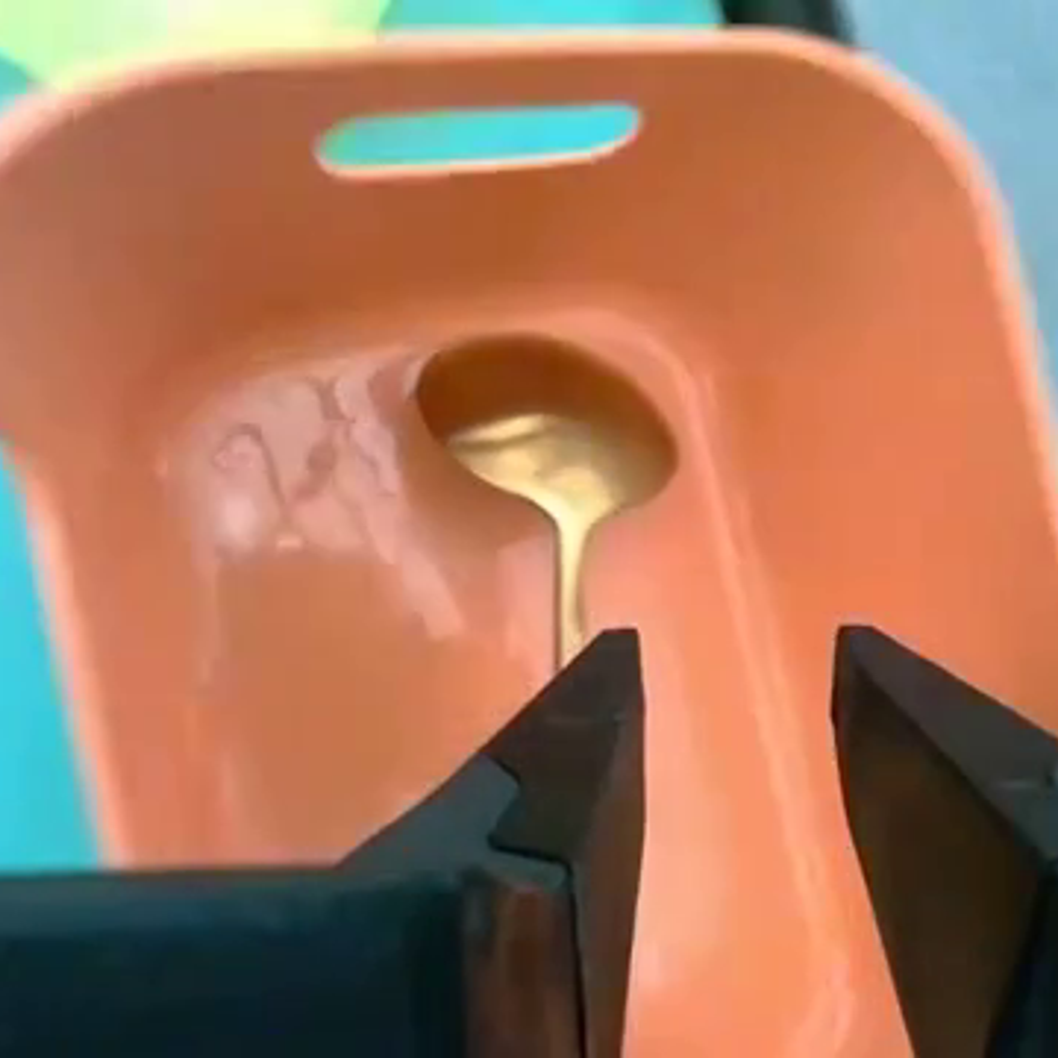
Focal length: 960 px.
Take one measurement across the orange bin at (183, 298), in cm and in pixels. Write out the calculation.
Physical span ~ 14.0 cm
Edges: (62, 665), (1057, 442)
Span in the image = sqrt((1057 - 62)**2 + (665 - 442)**2) = 1020 px
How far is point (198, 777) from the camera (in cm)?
16.2
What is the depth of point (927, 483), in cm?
16.3
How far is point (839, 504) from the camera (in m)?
0.184
